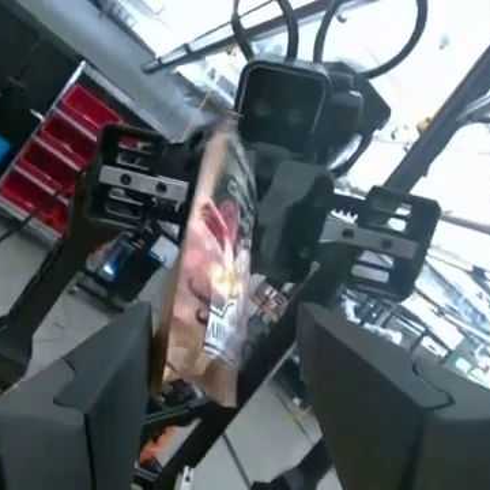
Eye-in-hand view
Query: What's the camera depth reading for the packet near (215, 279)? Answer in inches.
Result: About 4.3 inches.
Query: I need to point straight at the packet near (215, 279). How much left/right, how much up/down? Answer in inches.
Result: Left by 0.1 inches / up by 0.4 inches.
